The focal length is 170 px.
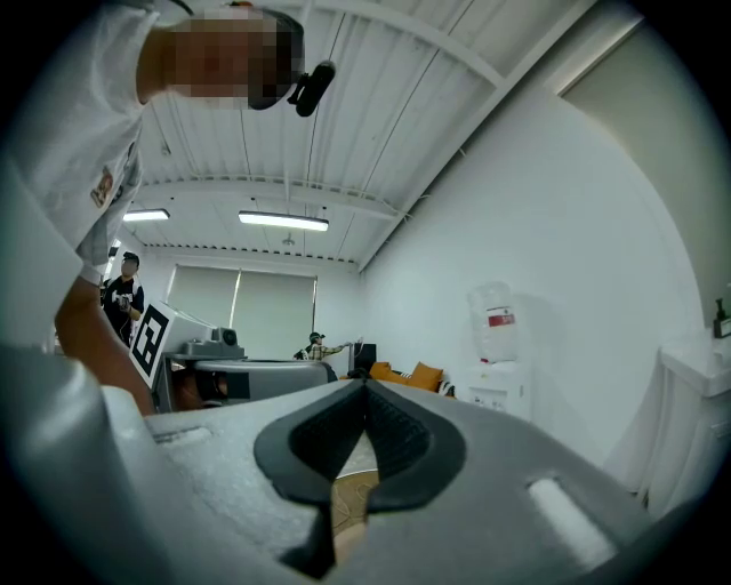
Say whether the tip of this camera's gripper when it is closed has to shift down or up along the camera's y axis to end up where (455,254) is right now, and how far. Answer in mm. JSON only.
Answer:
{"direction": "up", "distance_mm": 428}

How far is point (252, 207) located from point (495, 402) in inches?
130.82

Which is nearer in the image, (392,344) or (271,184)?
(271,184)

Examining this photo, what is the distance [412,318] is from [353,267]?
242.2 centimetres

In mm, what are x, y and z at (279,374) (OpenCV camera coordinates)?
(-62, 57, 107)

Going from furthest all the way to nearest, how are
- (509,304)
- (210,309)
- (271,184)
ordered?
(210,309)
(271,184)
(509,304)

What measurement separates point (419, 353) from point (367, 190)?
2179 mm

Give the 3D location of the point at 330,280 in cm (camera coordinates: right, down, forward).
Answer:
(-83.5, -29.5, 386.3)

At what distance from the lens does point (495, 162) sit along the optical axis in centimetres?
102.7

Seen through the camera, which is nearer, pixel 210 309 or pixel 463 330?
pixel 463 330

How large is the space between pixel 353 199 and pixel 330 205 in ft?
1.068

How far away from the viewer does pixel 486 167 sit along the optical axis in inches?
44.19

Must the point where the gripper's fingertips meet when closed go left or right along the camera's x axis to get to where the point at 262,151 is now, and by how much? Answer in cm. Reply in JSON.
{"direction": "left", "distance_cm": 112.9}

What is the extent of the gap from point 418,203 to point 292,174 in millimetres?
1671

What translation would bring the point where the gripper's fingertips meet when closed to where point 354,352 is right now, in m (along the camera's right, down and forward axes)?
(-0.221, 1.016, 2.906)

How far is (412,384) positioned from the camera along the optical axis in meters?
1.605

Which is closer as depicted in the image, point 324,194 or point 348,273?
point 324,194

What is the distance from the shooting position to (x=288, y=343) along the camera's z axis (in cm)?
324.5

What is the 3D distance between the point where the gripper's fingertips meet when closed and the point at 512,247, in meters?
1.388

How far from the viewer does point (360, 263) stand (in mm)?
4003

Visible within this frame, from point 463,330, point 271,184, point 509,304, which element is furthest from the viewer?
point 271,184

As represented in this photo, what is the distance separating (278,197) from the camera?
1.807 metres

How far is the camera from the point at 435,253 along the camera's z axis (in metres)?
1.792

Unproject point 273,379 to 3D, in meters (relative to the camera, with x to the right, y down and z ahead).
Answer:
(-0.066, 0.061, 0.105)

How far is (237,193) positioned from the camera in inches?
63.85

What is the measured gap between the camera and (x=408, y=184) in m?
2.001

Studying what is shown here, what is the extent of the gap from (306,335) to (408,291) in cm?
232.9
